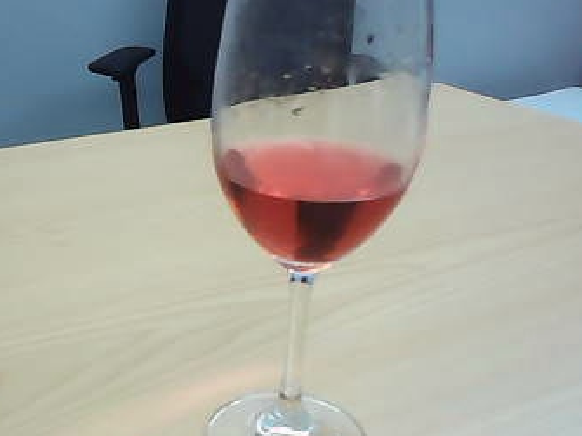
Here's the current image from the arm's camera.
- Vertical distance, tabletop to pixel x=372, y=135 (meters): 0.156
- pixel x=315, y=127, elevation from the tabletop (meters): 0.159
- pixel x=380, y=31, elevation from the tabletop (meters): 0.187
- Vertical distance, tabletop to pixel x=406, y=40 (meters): 0.184
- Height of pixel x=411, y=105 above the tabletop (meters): 0.164
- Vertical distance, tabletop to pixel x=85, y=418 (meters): 0.000
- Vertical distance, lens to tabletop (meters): 0.230
